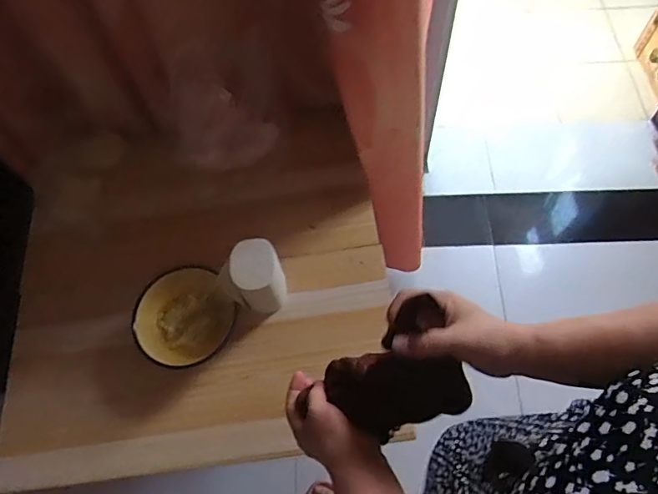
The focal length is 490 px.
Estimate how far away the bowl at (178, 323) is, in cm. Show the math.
Endpoints: (132, 317), (235, 317)
Real size ≈ 18.1 cm
Size in pixels = 235 - 132 = 103 px
Distance from the camera = focal length · real size / size in pixels = 490 · 18.1 / 103 = 86.1 cm
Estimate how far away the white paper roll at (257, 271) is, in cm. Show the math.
Endpoints: (257, 237), (258, 313)
Real size ≈ 13.0 cm
Size in pixels = √((258 - 257)² + (313 - 237)²) = 76 px
Distance from the camera = focal length · real size / size in pixels = 490 · 13.0 / 76 = 83.8 cm
